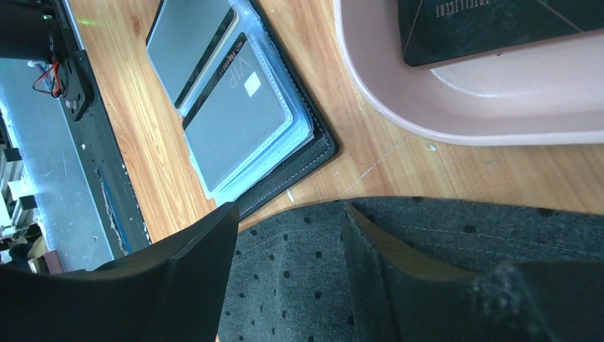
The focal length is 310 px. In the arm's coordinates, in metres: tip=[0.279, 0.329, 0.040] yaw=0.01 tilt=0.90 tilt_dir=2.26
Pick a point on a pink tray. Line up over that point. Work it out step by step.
Pink tray: at (518, 95)
Going straight down, the gripper lands at: (312, 199)
Offset right in the picture ≈ 0.086 m
Offset up in the picture ≈ 0.053 m
Picture right, in the arm's axes = (cos(yaw), sin(yaw)) = (cos(0.01), sin(0.01)) = (1.000, 0.010)
Picture up, in the arm's axes = (-sin(yaw), cos(yaw)) = (-0.010, 1.000)
Move = offset right * picture right + offset up * picture up = 0.086 * (1.000, 0.010) + 0.053 * (-0.010, 1.000) = (0.085, 0.054) m
Goal = tip + move = (0.279, 0.329) + (0.085, 0.054) = (0.364, 0.383) m
Length of the move = sqrt(0.085^2 + 0.054^2) = 0.101 m
Lined up before the move (within 0.02 m)? 0.101 >= 0.02, so no
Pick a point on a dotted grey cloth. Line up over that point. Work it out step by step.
Dotted grey cloth: at (288, 293)
Going straight down, the gripper lands at: (312, 199)
Offset right in the picture ≈ -0.012 m
Offset up in the picture ≈ -0.059 m
Picture right, in the arm's axes = (cos(yaw), sin(yaw)) = (cos(0.01), sin(0.01)) = (1.000, 0.010)
Picture up, in the arm's axes = (-sin(yaw), cos(yaw)) = (-0.010, 1.000)
Move = offset right * picture right + offset up * picture up = -0.012 * (1.000, 0.010) + (-0.059) * (-0.010, 1.000) = (-0.011, -0.059) m
Goal = tip + move = (0.279, 0.329) + (-0.011, -0.059) = (0.268, 0.270) m
Length of the move = sqrt((-0.011)^2 + (-0.059)^2) = 0.060 m
Lined up before the move (within 0.02 m)? 0.060 >= 0.02, so no
